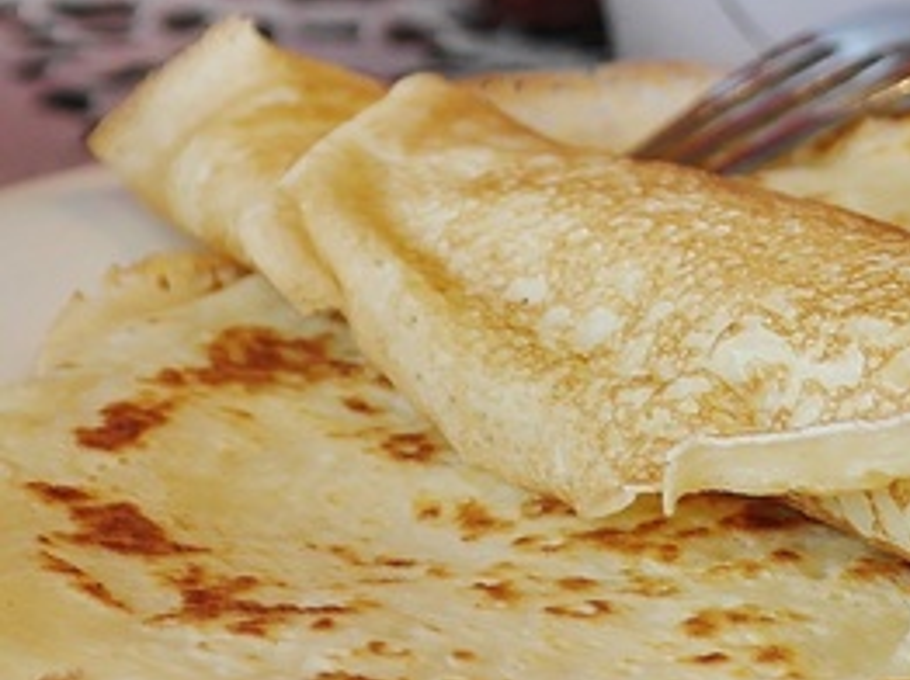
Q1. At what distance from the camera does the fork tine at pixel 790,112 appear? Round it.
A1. Depth: 28 inches.

